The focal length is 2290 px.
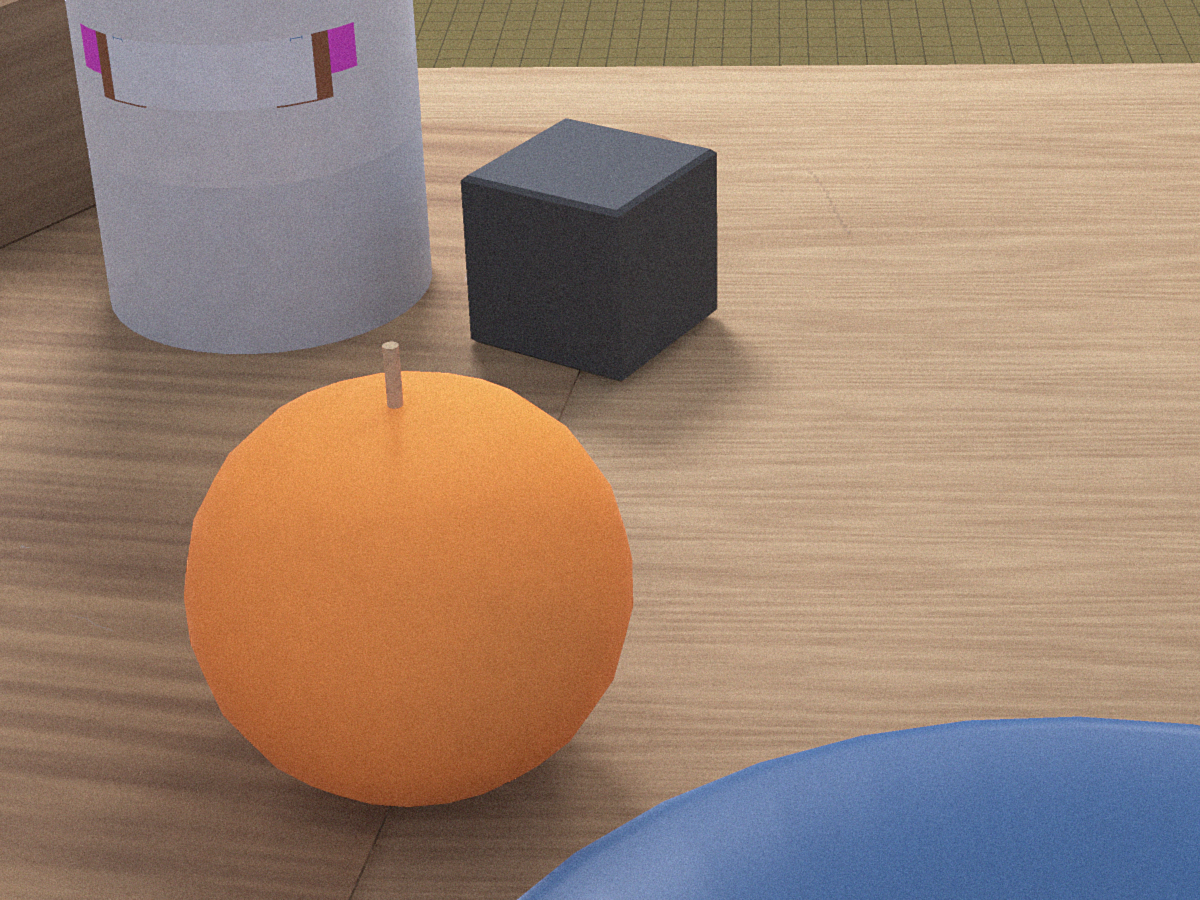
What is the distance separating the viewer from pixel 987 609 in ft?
1.360

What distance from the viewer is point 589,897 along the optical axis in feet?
1.052

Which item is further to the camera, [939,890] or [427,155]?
[427,155]

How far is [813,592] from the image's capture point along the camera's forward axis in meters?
0.421

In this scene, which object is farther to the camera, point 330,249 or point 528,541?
point 330,249

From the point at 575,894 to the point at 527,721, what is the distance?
3.2 centimetres

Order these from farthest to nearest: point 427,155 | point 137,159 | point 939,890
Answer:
point 427,155, point 137,159, point 939,890

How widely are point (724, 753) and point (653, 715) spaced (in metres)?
0.016

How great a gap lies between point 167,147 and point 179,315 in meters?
0.041

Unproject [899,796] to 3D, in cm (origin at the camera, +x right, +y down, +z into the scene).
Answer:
(4.5, 5.2, 34.1)

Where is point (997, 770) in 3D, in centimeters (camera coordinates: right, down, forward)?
(6.0, 4.8, 34.5)

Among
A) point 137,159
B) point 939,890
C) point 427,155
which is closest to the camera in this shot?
point 939,890

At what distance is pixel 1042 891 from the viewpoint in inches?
13.09

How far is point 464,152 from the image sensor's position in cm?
61.0

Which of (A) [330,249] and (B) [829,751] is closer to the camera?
(B) [829,751]

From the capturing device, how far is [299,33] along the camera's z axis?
478 millimetres

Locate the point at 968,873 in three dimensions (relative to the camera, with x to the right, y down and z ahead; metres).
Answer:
(0.054, 0.062, 0.334)

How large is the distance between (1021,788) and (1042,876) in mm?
15

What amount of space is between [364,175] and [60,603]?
128 mm

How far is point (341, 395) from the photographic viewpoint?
35.5 centimetres

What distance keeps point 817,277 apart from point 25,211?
0.643 feet

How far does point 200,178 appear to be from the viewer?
1.607 feet

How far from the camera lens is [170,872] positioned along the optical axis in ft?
1.167
